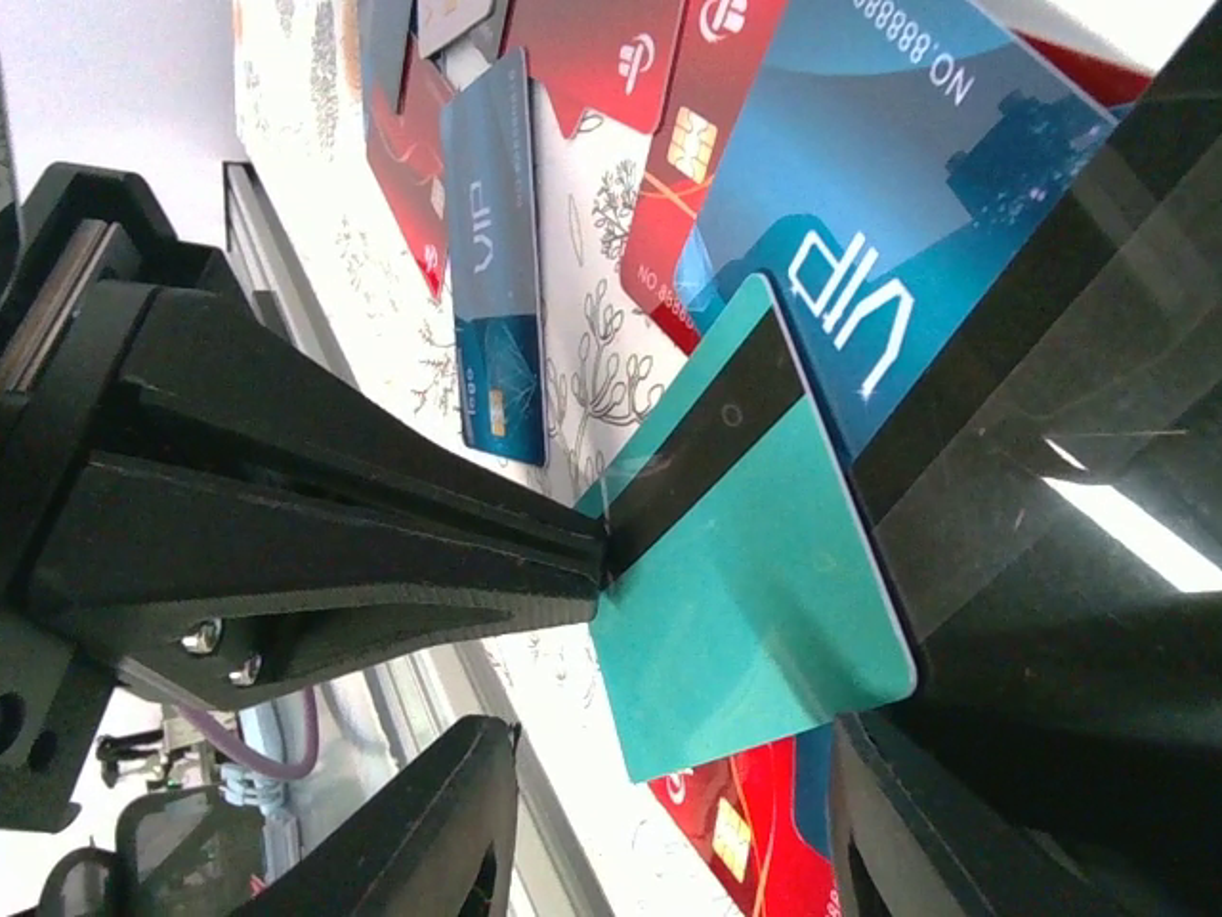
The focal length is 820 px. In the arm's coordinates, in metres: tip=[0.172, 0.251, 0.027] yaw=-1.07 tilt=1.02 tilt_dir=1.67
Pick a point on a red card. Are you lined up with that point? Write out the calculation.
Red card: at (401, 142)
Going straight down, the gripper lands at: (795, 723)
Offset right in the picture ≈ -0.173 m
Offset up in the picture ≈ 0.114 m
Picture right, in the arm's axes = (cos(yaw), sin(yaw)) = (cos(-1.07), sin(-1.07)) = (0.480, -0.877)
Picture up, in the arm's axes = (-sin(yaw), cos(yaw)) = (0.877, 0.480)
Move = offset right × picture right + offset up × picture up = -0.173 × (0.480, -0.877) + 0.114 × (0.877, 0.480) = (0.017, 0.206) m
Target = tip + move = (0.172, 0.251) + (0.017, 0.206) = (0.189, 0.457) m
Length of the move = √(0.017² + 0.206²) = 0.207 m
Lined up (within 0.02 m)? 0.207 ≥ 0.02, so no
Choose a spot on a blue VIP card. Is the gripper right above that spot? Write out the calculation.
Blue VIP card: at (913, 142)
Going straight down, the gripper lands at: (795, 723)
Offset right in the picture ≈ 0.018 m
Offset up in the picture ≈ 0.066 m
Picture right, in the arm's axes = (cos(yaw), sin(yaw)) = (cos(-1.07), sin(-1.07)) = (0.480, -0.877)
Picture up, in the arm's axes = (-sin(yaw), cos(yaw)) = (0.877, 0.480)
Move = offset right × picture right + offset up × picture up = 0.018 × (0.480, -0.877) + 0.066 × (0.877, 0.480) = (0.067, 0.016) m
Target = tip + move = (0.172, 0.251) + (0.067, 0.016) = (0.239, 0.267) m
Length of the move = √(0.067² + 0.016²) = 0.069 m
Lined up (within 0.02 m)? 0.069 ≥ 0.02, so no
